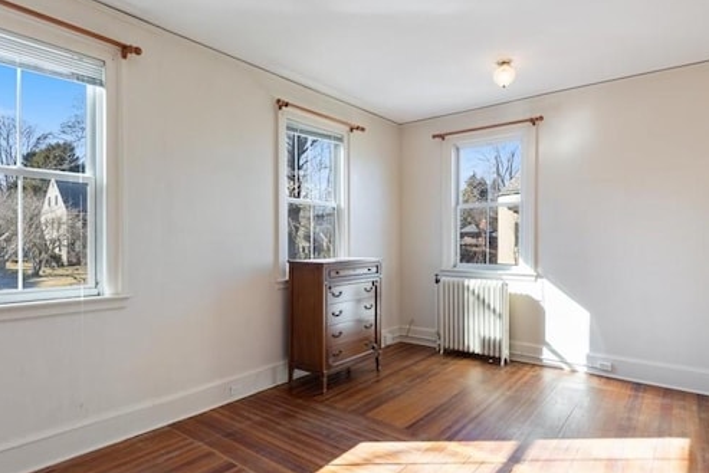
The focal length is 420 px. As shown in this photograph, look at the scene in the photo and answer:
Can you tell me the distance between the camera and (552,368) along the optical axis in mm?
4204

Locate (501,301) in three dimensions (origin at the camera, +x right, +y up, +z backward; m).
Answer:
(1.55, -0.69, -4.43)

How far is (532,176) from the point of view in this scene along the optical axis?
14.6 ft

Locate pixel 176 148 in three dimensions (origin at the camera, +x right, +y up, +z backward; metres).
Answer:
(-1.30, 0.63, -3.12)

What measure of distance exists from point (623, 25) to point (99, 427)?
439 cm

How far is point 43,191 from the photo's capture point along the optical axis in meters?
2.54

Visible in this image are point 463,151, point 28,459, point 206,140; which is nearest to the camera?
point 28,459

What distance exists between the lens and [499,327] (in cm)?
443

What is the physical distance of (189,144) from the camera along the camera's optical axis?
3.20m

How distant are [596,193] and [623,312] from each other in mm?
1152

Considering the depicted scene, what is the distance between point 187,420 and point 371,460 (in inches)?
56.3

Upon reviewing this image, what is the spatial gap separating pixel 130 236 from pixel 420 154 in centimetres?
358

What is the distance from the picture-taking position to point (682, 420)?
2.97 meters

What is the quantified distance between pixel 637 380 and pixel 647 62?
9.12 ft

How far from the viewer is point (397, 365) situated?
4348mm

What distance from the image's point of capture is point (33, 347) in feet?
7.90

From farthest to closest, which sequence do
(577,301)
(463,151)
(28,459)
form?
(463,151) > (577,301) > (28,459)

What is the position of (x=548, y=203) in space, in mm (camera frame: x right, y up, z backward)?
(2008, 337, -4359)

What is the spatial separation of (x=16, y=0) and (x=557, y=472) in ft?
13.1

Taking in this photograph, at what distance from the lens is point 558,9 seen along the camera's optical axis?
2777 mm

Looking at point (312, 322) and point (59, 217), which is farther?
point (312, 322)

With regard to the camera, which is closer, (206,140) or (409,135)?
(206,140)

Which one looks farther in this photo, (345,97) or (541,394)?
(345,97)
